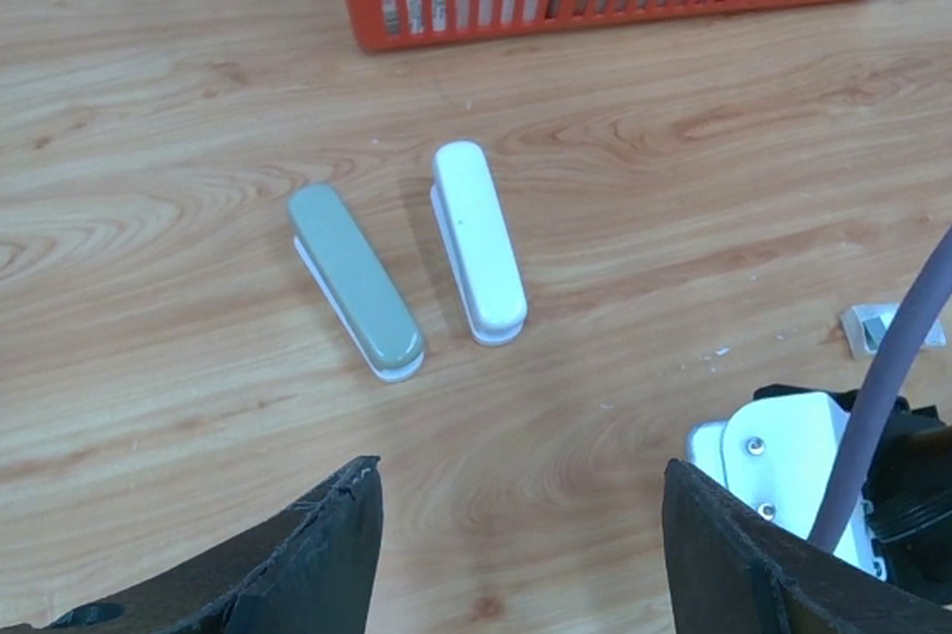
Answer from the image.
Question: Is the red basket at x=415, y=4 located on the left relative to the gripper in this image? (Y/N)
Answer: Y

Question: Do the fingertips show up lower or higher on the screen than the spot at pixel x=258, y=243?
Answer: lower

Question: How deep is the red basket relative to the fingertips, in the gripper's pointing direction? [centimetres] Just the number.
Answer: 35.7

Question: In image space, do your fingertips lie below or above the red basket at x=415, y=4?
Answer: below

